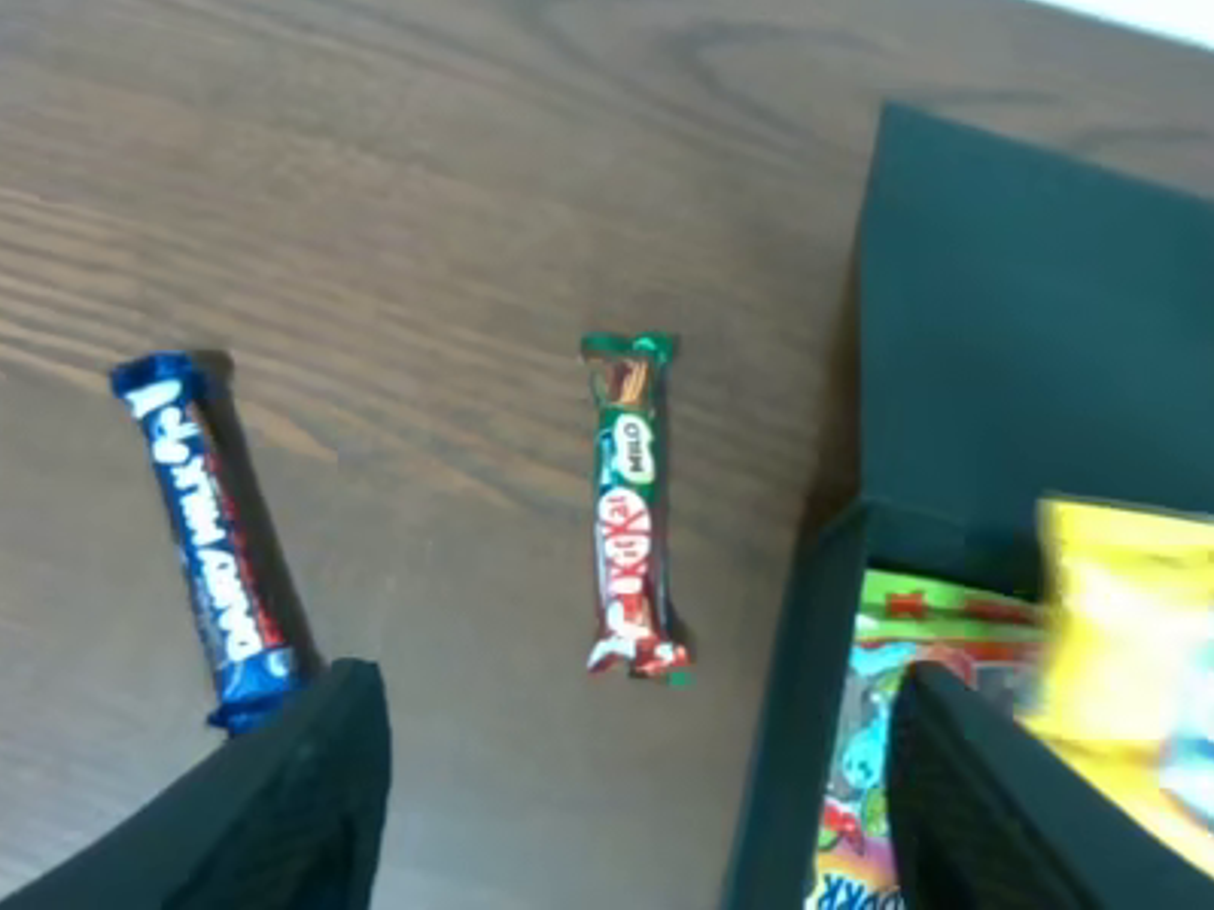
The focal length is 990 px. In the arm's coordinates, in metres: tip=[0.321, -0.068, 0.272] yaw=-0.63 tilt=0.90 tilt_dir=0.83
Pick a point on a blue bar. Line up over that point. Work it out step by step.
Blue bar: at (214, 540)
Spot straight below the gripper: (506, 792)
Gap right in the image ≈ -0.107 m
Gap up in the image ≈ 0.079 m
Image right, in the arm's axes = (cos(yaw), sin(yaw)) = (cos(-0.63), sin(-0.63)) = (0.808, -0.589)
Image up, in the arm's axes = (-sin(yaw), cos(yaw)) = (0.589, 0.808)
Move = gap right * image right + gap up * image up = -0.107 * (0.808, -0.589) + 0.079 * (0.589, 0.808) = (-0.040, 0.127) m
New position = tip + move = (0.321, -0.068) + (-0.040, 0.127) = (0.281, 0.059) m
Length of the move = sqrt((-0.040)^2 + 0.127^2) = 0.133 m
Lined up already (within 0.02 m)? 0.133 >= 0.02, so no
